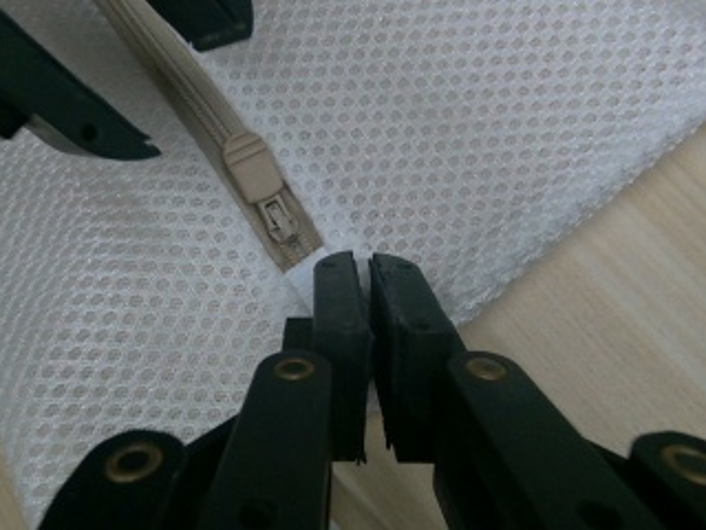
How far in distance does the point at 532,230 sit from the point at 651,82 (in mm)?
45

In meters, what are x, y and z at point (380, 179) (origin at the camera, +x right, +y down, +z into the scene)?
(0.006, -0.019, 0.108)

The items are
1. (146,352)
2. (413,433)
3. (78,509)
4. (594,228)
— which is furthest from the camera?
(594,228)

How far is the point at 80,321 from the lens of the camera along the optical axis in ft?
0.324

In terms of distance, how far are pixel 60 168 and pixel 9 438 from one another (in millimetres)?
61

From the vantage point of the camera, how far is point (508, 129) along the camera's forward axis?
0.357 ft

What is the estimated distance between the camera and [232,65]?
12.5 centimetres

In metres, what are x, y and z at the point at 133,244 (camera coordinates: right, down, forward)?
(-0.048, -0.005, 0.103)

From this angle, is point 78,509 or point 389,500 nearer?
point 78,509

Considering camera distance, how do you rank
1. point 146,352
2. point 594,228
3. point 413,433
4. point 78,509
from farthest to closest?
point 594,228 > point 146,352 > point 413,433 > point 78,509

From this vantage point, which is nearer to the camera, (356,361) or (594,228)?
(356,361)

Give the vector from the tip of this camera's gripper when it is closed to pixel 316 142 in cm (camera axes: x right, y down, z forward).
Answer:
(-1.1, -3.7, 0.8)

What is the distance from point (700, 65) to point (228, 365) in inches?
5.12

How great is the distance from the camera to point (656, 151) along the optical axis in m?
0.120

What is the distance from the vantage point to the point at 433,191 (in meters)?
0.107

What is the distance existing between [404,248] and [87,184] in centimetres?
7.3

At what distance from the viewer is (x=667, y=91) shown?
0.112 meters

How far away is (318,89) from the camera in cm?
12.4

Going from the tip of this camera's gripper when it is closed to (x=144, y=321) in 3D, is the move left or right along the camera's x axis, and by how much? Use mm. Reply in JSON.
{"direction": "left", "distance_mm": 46}

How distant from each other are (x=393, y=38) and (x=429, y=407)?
9.8 cm

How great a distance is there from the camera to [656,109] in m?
0.111

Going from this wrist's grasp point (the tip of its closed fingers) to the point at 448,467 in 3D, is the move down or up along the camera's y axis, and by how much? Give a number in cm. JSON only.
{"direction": "down", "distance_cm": 2.0}

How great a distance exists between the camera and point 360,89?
0.124 m

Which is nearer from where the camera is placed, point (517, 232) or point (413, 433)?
point (413, 433)

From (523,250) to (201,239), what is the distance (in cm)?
6.9

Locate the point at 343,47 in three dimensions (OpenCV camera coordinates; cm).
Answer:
(-0.3, -5.7, 12.6)

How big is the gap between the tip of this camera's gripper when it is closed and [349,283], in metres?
0.029
